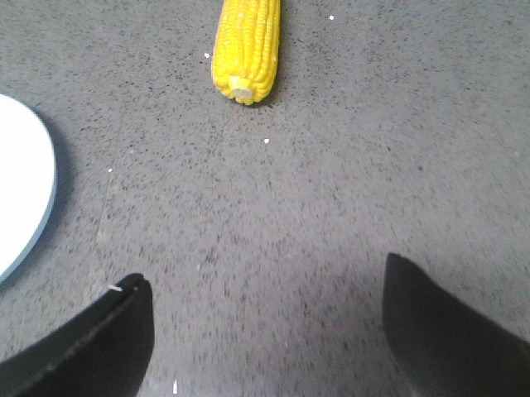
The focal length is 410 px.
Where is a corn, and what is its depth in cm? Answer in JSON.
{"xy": [247, 37], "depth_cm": 31.6}
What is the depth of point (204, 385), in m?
0.255
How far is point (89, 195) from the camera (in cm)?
31.3
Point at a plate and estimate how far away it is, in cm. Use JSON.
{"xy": [28, 182], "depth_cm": 31.1}
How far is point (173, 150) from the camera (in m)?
0.327
